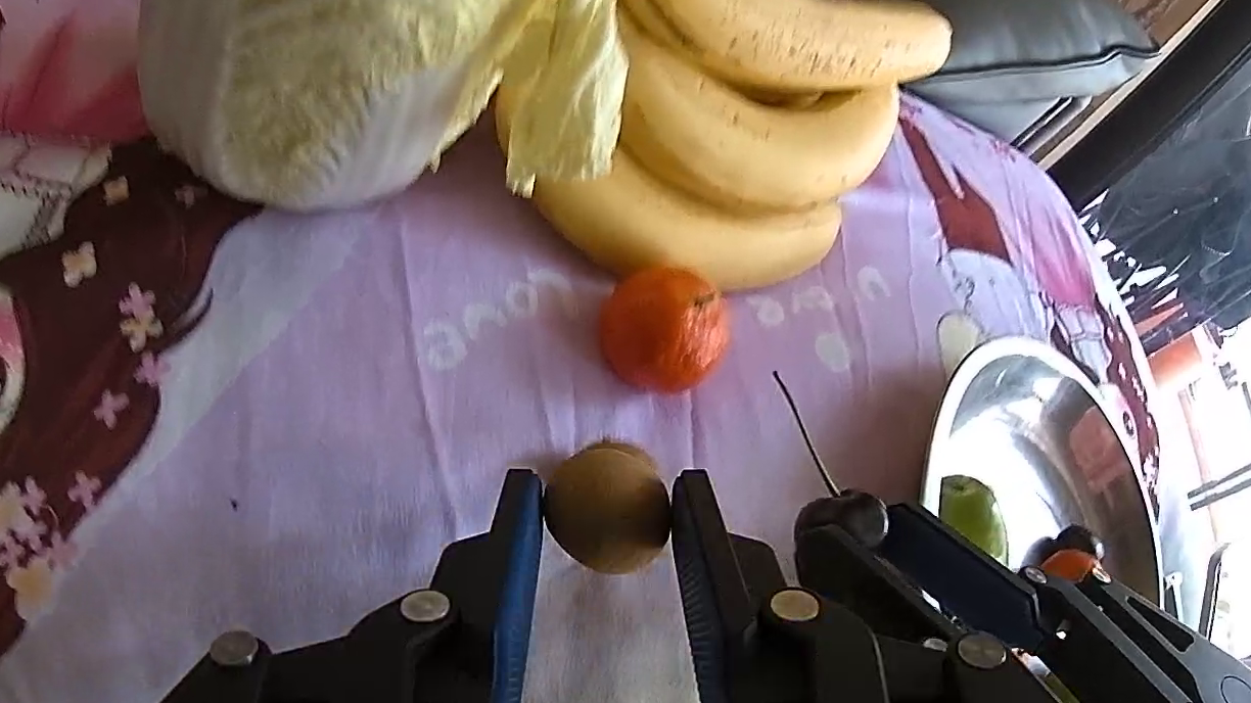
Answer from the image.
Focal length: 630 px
If the items were listed from top to bottom as they appear in the image, would the tangerine at (x=662, y=324) come after the small round brown fruit at (x=605, y=495)?
A) yes B) no
B
If each object's y is its pixel distance from the top edge of the image, which is nearer zero, the small round brown fruit at (x=605, y=495) or the tangerine at (x=662, y=324)?
A) the small round brown fruit B) the tangerine
B
